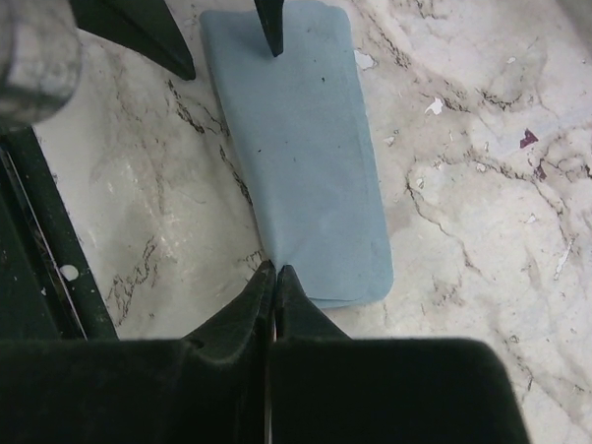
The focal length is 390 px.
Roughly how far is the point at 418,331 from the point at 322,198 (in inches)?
2.89

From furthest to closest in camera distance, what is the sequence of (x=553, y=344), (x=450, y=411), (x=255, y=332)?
(x=553, y=344), (x=255, y=332), (x=450, y=411)

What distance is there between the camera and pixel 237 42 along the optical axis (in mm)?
178

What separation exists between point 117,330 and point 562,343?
0.20 meters

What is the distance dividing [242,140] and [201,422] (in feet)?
0.47

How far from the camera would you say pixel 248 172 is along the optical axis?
17.2 centimetres

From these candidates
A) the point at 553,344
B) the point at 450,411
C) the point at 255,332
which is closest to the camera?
the point at 450,411

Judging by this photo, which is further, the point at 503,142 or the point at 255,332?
the point at 503,142

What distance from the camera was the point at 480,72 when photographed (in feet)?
0.60

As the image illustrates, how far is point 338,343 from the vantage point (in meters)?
0.03

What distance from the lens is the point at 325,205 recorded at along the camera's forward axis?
17.1 cm

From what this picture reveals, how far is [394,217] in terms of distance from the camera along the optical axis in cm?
17.6

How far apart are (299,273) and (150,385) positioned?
0.446 feet

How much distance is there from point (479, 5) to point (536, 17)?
0.03m

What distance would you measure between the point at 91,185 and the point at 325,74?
0.12 meters

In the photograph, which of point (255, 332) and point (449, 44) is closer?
point (255, 332)

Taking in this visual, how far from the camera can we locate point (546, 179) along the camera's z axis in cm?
17.9

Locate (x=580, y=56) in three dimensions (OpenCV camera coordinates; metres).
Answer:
(0.137, -0.080, 0.184)

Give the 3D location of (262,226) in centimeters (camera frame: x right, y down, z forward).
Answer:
(-1.5, 0.2, 17.0)

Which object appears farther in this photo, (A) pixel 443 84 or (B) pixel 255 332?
(A) pixel 443 84

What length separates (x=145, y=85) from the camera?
0.18 m

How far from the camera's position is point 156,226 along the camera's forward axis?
0.17m

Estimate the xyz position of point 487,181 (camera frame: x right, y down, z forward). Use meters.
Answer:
(0.089, -0.019, 0.178)
